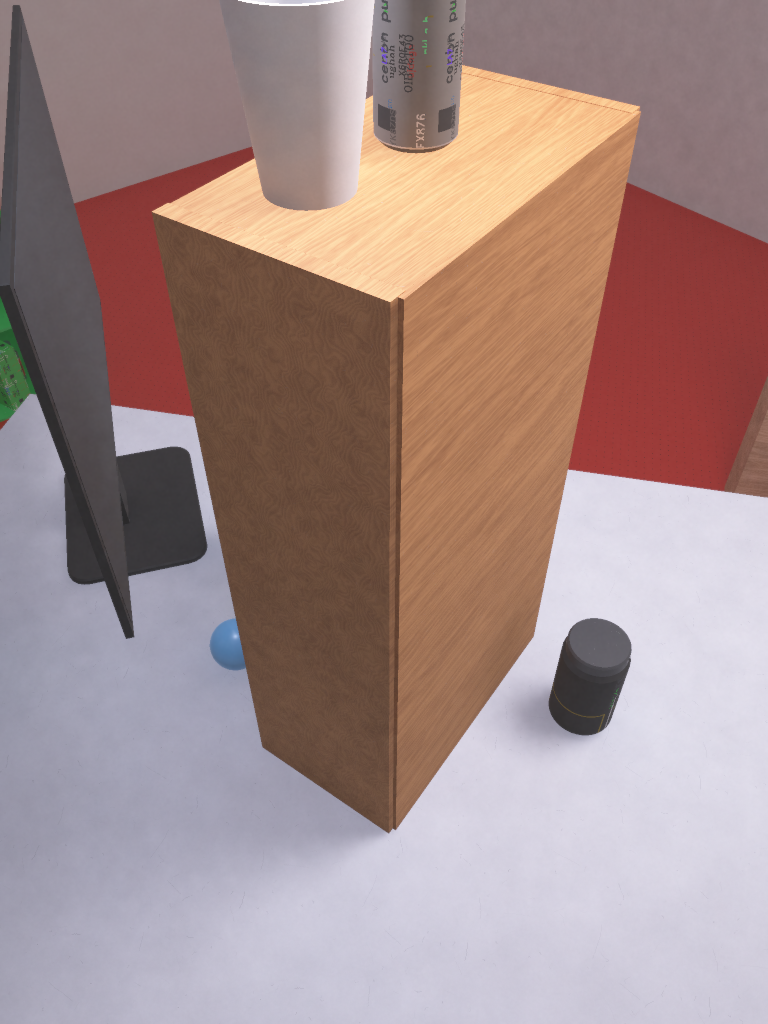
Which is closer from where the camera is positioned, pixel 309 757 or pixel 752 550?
pixel 309 757

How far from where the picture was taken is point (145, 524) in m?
1.10

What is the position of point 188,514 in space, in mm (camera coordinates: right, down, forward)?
(-253, 3, 1113)

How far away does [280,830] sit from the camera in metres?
0.83

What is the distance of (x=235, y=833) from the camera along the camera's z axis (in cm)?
82.7

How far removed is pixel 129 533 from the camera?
1.09 metres

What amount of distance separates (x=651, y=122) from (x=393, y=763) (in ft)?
11.46

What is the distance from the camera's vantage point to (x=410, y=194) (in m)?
0.49

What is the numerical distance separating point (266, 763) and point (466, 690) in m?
0.22

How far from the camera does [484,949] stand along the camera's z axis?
2.473ft

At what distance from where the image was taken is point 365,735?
722 mm

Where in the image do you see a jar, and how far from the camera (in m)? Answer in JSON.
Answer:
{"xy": [590, 676], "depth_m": 0.825}

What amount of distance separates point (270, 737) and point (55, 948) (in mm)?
258

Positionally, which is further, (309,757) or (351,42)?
(309,757)

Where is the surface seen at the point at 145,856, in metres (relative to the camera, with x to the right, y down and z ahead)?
(-0.225, 0.325, 0.812)

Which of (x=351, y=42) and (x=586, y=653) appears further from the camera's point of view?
(x=586, y=653)

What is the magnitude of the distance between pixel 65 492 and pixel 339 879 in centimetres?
63.3

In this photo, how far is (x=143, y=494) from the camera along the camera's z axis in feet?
3.74
